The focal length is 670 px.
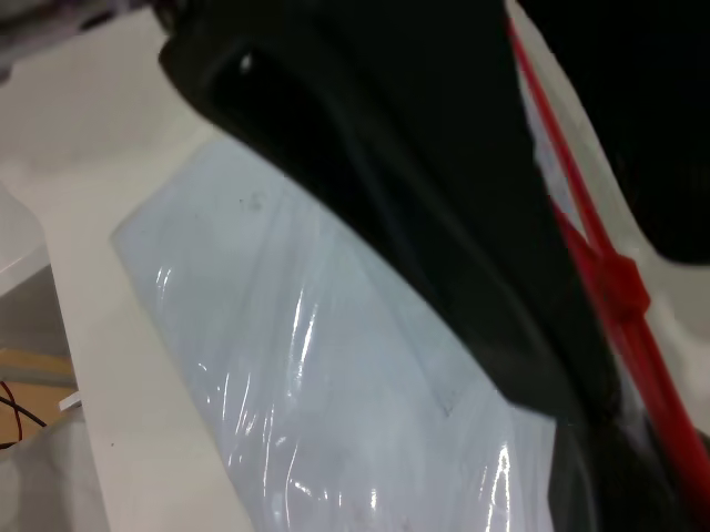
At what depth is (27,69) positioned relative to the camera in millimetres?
453

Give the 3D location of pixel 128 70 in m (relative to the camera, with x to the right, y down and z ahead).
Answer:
(-0.134, -0.122, 0.412)

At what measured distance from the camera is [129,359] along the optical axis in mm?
359

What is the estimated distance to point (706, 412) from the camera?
9.41 inches

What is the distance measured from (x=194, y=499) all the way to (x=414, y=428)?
11.6 cm

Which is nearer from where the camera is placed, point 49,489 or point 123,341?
point 123,341

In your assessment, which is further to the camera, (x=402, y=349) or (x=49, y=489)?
(x=49, y=489)

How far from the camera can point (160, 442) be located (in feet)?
1.109

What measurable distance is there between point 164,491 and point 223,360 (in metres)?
0.069

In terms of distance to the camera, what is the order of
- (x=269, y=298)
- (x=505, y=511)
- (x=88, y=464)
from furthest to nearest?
(x=88, y=464) > (x=269, y=298) > (x=505, y=511)

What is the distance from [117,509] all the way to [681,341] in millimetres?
270

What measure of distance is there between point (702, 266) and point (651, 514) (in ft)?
0.645

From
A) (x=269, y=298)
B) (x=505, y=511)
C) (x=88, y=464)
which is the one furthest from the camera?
(x=88, y=464)

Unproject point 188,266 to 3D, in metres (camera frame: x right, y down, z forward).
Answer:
(-0.085, -0.003, 0.357)

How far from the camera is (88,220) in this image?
39.7 cm

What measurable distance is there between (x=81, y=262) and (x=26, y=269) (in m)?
0.660

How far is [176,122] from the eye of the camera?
0.385 meters

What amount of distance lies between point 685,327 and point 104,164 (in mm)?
319

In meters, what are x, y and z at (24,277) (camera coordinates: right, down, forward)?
(-0.462, 0.008, 0.973)

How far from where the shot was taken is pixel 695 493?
104mm

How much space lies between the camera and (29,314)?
1.077 metres

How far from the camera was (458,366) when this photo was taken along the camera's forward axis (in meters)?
0.282

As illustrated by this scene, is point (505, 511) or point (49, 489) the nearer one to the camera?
point (505, 511)
